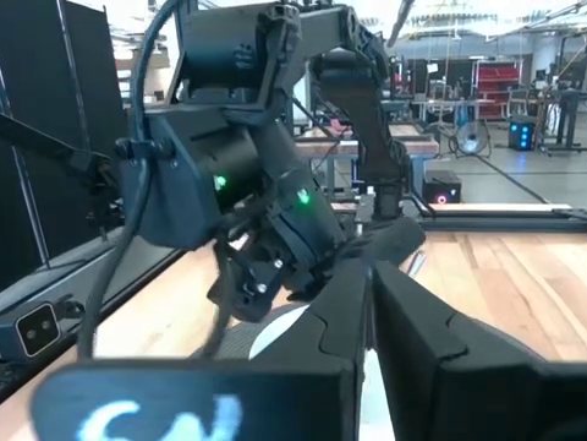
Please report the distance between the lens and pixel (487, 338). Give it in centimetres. I'd estimate 6.2 cm.
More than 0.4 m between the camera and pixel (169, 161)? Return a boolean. False
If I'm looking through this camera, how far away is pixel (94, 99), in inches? Close to 93.3 in.
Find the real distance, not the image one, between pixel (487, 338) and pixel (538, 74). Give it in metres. roughly 4.968 m
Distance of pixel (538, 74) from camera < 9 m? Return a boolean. True
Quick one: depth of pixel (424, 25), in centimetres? About 399.7 cm.
